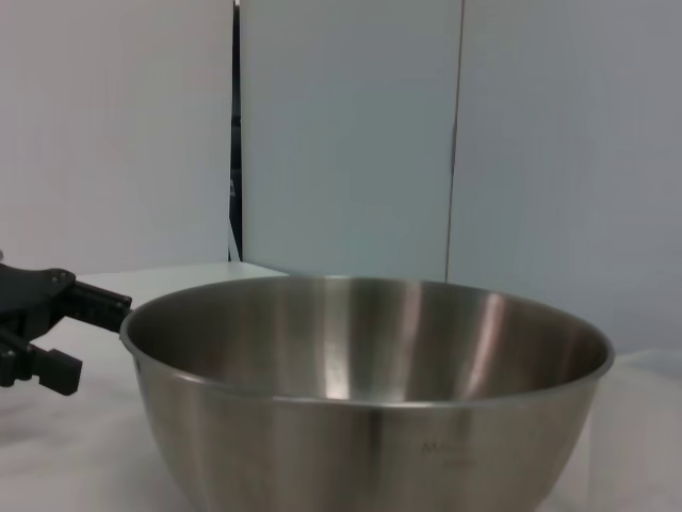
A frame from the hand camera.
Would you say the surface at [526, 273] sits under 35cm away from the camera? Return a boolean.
False
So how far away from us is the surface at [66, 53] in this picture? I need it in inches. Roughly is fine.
Approximately 31in
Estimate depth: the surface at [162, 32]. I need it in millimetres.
Approximately 847mm
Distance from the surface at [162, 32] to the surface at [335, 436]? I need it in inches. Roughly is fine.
Approximately 30in
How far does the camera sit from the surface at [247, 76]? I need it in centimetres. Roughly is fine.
Approximately 90cm
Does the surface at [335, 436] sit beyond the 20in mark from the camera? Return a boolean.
False
